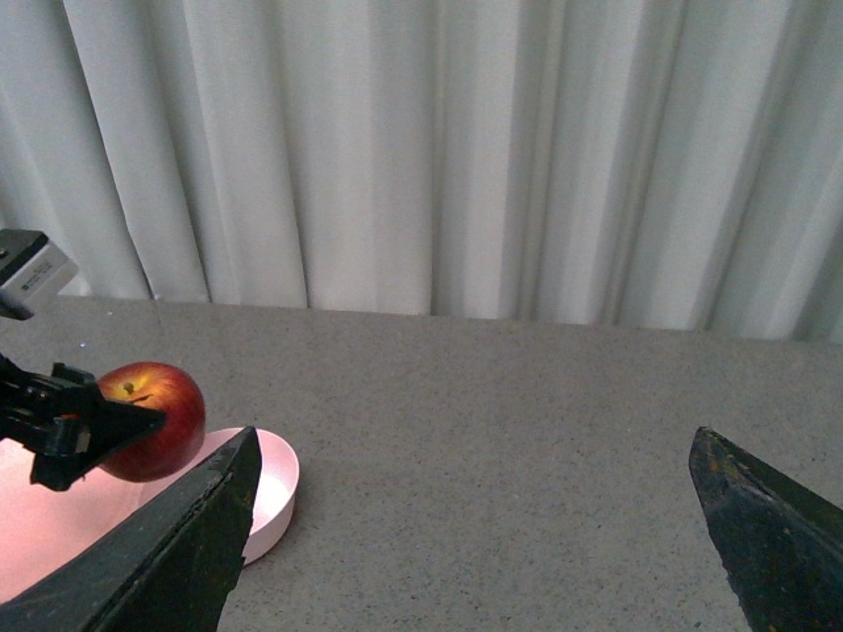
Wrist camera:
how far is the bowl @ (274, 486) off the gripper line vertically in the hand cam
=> Down by 26.6 cm.
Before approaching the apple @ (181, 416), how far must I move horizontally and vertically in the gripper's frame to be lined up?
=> Left by 17.2 cm, down by 16.3 cm.
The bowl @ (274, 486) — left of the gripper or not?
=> Yes.
